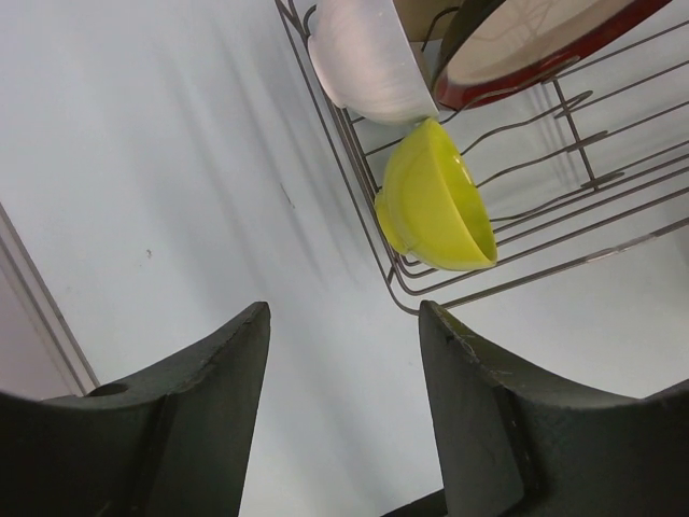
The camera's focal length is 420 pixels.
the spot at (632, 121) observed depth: 14.1 inches
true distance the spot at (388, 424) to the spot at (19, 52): 18.9 inches
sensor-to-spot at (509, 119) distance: 14.2 inches
